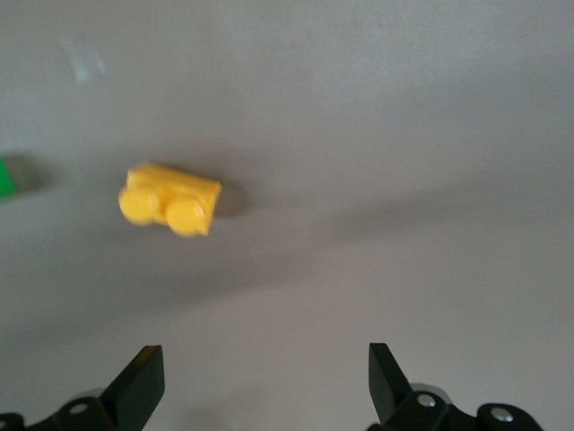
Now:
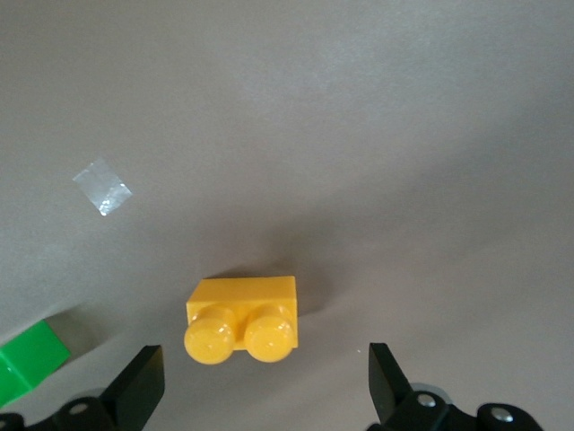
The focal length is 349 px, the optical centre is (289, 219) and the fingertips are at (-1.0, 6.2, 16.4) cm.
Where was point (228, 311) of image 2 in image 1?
[159, 188]
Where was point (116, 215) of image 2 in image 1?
[87, 85]
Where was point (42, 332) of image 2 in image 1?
out of view
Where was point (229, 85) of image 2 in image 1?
[212, 12]
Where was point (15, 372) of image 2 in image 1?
out of view
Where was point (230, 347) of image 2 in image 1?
[153, 212]
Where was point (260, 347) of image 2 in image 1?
[176, 219]
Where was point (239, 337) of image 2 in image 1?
[163, 210]
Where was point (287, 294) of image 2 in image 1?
[209, 191]
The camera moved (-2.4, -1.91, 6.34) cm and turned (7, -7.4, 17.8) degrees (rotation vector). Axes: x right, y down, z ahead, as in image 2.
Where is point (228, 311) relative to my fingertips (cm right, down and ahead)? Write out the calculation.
Same point in image 1: (159, 188)
Lens distortion: small
Corrected for the turn = (159, 188) rotated by (-7, 7.4, -17.8) degrees = (211, 263)
Disparity in y = 263 - 311 = -48 px
Pixels from centre = 263 - 219 = 44 px
Depth = (focal length * move down - pixels from centre * move ahead) / disparity = (349 * (-1.91) - 44 * 6.34) / (-48) = (-666.59 - 278.96) / (-48) = -945.55 / (-48) = 19.7 cm
Right of the camera = (x - centre x) * depth / focal length = (228 - 289) * 19.7 / 349 = -3.4 cm
Down from the camera = (y - centre y) * depth / focal length = (311 - 219) * 19.7 / 349 = 5.2 cm
Offset = (right, down, depth) - fingertips = (-3.4, 5.2, 19.7) - (-1.0, 6.2, 16.4) = (-2.4, -1.0, 3.3) cm
Between the fingers? no
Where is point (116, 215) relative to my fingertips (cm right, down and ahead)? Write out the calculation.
Same point in image 1: (87, 85)
Lens distortion: small
Corrected for the turn = (87, 85) rotated by (-7, 7.4, -17.8) degrees = (126, 193)
Disparity in y = 193 - 215 = -22 px
Pixels from centre = 193 - 219 = -26 px
Depth = (focal length * move down - pixels from centre * move ahead) / disparity = (349 * (-1.91) - (-26) * 6.34) / (-22) = (-666.59 - (-164.84)) / (-22) = -501.75 / (-22) = 22.8 cm
Right of the camera = (x - centre x) * depth / focal length = (116 - 289) * 22.8 / 349 = -11.3 cm
Down from the camera = (y - centre y) * depth / focal length = (215 - 219) * 22.8 / 349 = -0.3 cm
Offset = (right, down, depth) - fingertips = (-11.3, -0.3, 22.8) - (-1.0, 6.2, 16.4) = (-10.3, -6.5, 6.4) cm
Between the fingers? no
